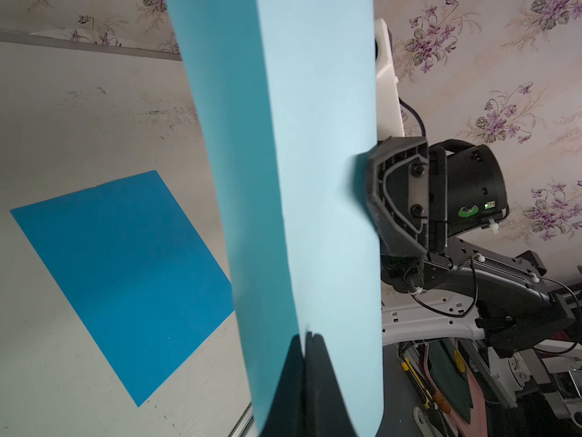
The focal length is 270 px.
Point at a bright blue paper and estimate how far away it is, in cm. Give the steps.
Position in the image: (113, 237)
Edges: (82, 190), (190, 354)
Size in the image = √((190 − 82)² + (354 − 190)²) = 196 px
True size ≈ 29.9 cm
Depth = focal length × true size ÷ size in the image = 270 × 29.9 ÷ 196 = 41.2 cm
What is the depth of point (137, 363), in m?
0.371
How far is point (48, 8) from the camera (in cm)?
49.7
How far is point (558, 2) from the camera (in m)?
0.502
